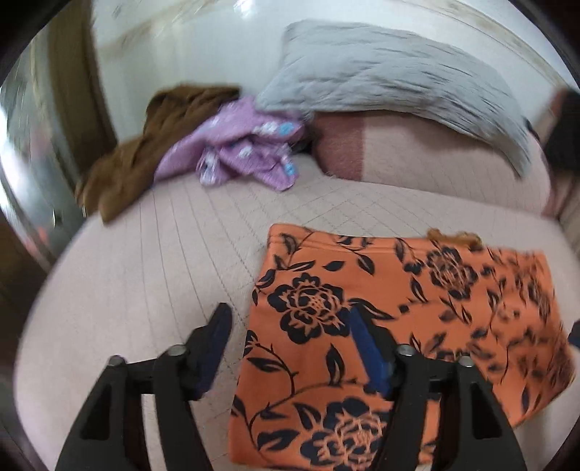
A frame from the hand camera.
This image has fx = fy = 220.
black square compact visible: NO
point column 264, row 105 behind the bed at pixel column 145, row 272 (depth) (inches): 3
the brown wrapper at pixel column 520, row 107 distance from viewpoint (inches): No brown wrapper in this image
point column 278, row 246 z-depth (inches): 9
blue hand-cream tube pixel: No blue hand-cream tube in view
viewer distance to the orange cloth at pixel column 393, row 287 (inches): 8
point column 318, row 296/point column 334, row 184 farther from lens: point column 334, row 184
